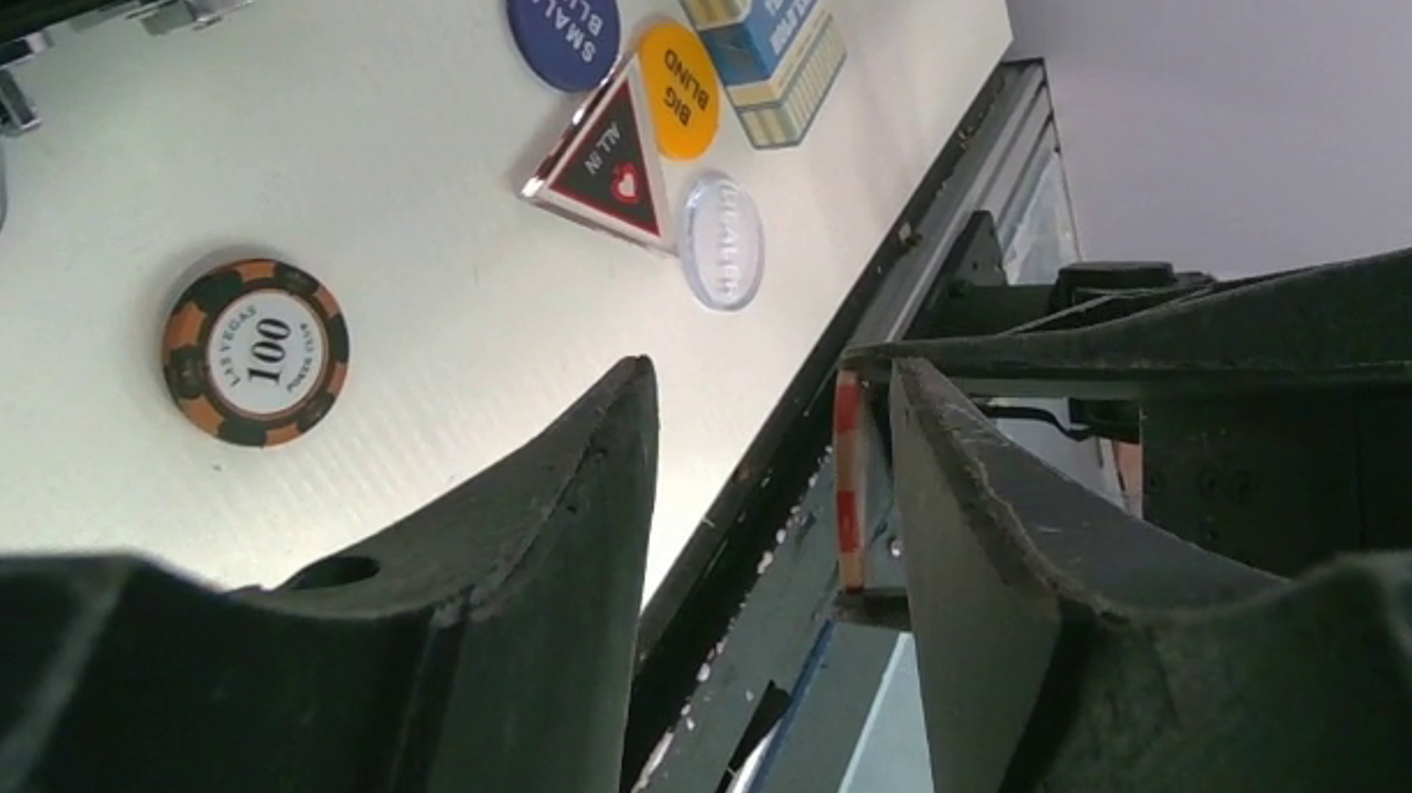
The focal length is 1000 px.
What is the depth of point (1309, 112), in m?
0.726
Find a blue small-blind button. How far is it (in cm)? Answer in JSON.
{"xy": [565, 12], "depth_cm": 30.8}
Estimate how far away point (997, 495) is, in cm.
9.0
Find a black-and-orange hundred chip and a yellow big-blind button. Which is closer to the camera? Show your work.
Black-and-orange hundred chip: pixel (255, 350), depth ≈ 21.4 cm
Yellow big-blind button: pixel (678, 89), depth ≈ 35.8 cm
Comparison: 21.4 < 35.8
Closer: black-and-orange hundred chip
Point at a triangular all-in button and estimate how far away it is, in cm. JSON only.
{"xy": [599, 158], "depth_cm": 31.9}
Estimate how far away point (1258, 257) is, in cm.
80.6
